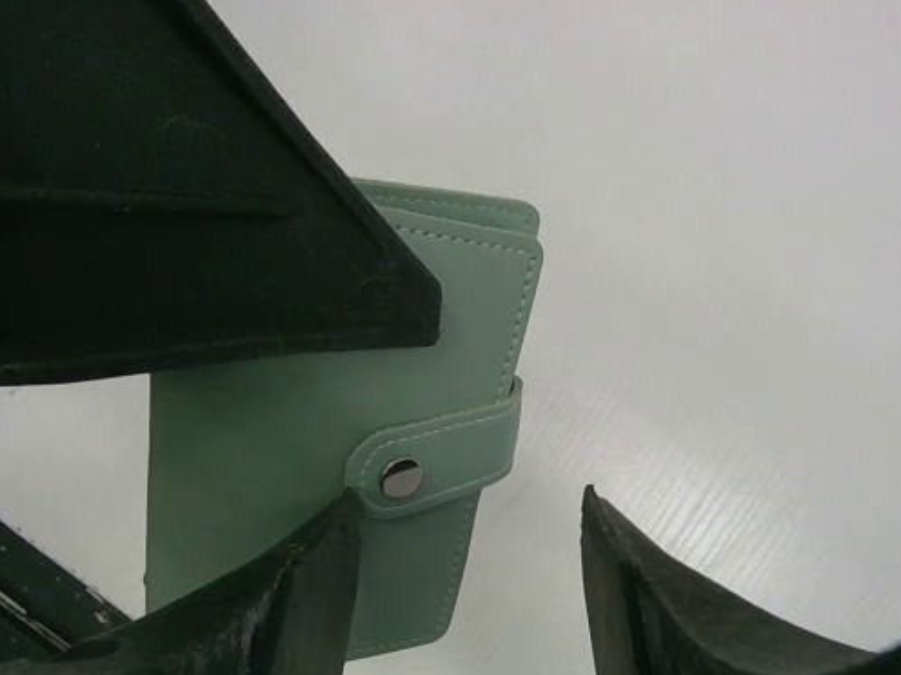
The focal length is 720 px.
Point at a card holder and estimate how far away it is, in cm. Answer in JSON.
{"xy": [257, 441], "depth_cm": 13.9}
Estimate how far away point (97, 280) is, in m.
0.104
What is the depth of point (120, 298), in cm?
10.7
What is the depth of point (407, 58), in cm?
38.3
